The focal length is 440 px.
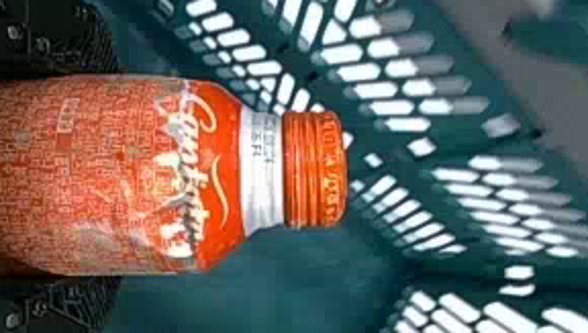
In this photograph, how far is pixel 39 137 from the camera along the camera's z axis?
0.126 meters

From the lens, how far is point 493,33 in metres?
0.173

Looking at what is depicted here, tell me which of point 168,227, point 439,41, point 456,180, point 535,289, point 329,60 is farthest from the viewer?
point 535,289

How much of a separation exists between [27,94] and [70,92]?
0.044ft

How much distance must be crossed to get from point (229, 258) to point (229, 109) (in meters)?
0.219

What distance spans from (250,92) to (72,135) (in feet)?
0.677

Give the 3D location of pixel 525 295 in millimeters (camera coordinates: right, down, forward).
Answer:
(153, 85, 292)

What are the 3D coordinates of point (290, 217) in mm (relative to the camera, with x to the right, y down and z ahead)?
(-1, 17, 143)

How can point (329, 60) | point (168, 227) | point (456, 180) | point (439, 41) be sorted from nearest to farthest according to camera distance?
point (168, 227)
point (439, 41)
point (329, 60)
point (456, 180)

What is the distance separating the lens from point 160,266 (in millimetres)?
132

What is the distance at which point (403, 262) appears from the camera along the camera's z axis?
39.9cm

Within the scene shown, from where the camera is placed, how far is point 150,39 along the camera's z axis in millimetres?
326

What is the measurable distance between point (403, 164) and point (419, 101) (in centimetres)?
6.5

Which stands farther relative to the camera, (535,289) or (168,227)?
(535,289)

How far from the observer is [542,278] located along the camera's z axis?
28.8 cm

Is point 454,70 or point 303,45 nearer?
point 454,70

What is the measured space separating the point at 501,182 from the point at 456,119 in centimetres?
4.8

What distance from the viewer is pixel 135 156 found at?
12.2 cm

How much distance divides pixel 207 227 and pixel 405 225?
25.0 centimetres

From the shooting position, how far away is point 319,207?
0.140 m

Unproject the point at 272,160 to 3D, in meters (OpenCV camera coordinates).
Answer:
(-0.007, -0.002, 0.138)

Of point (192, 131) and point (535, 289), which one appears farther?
point (535, 289)

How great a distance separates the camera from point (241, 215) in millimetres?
139
